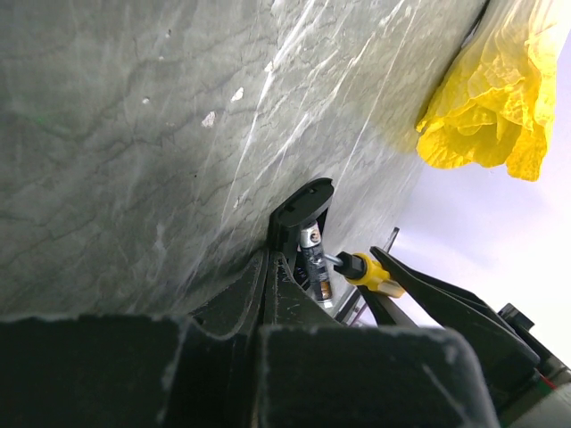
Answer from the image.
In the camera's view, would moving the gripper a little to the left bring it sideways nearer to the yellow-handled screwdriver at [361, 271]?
no
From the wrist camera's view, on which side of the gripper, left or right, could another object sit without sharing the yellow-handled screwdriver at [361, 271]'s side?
left
